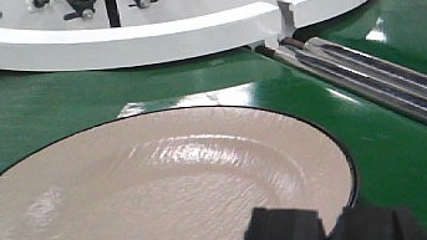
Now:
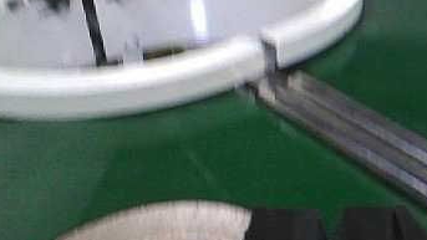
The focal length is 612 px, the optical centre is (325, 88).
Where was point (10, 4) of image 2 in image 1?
[36, 1]
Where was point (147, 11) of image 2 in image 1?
[168, 15]
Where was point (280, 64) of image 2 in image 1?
[297, 24]
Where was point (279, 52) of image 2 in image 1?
[296, 14]
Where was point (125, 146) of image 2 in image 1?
[143, 90]
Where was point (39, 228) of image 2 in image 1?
hidden
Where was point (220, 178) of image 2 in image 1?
hidden
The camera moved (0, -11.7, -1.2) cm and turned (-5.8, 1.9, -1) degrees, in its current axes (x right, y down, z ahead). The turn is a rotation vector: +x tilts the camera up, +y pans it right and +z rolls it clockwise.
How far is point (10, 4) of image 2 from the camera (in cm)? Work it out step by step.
In image 1: (36, 1)
Lens distortion: small
Corrected for the turn = (36, 1) rotated by (5.8, -1.9, 1) degrees = (7, -71)
Shift in y = -71 - 4 = -75 px
Pixels from centre = -71 - 88 = -159 px
Depth = (focal length * move down - pixels from centre * move ahead) / shift = (612 * (-11.7) - (-159) * (-1.2)) / (-75) = (-7160.4 - 190.8) / (-75) = -7351.2 / (-75) = 98.0 cm
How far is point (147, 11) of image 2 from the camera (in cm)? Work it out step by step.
In image 1: (168, 15)
Lens distortion: small
Corrected for the turn = (168, 15) rotated by (5.8, -1.9, 1) degrees = (145, -53)
Shift in y = -53 - 11 = -64 px
Pixels from centre = -53 - 88 = -141 px
Depth = (focal length * move down - pixels from centre * move ahead) / shift = (612 * (-11.7) - (-141) * (-1.2)) / (-64) = (-7160.4 - 169.2) / (-64) = -7329.6 / (-64) = 114.5 cm
